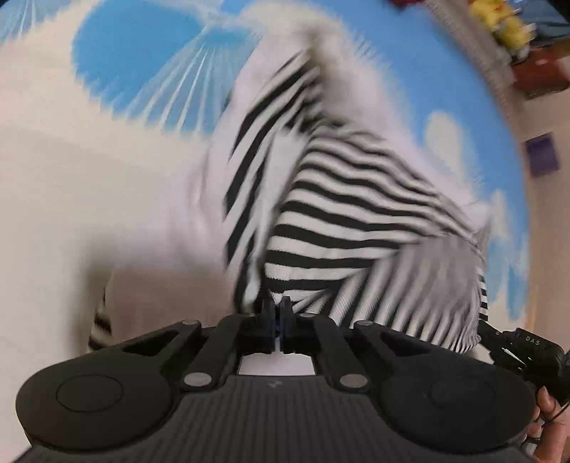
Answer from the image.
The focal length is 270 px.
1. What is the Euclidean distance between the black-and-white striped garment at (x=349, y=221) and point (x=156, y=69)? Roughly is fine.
Around 205 mm
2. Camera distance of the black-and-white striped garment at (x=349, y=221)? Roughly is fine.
Around 216 mm
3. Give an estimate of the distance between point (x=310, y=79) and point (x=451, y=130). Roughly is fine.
Around 323 mm
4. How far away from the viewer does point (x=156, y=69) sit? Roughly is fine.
Around 165 mm
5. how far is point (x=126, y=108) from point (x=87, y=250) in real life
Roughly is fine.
Around 103 mm
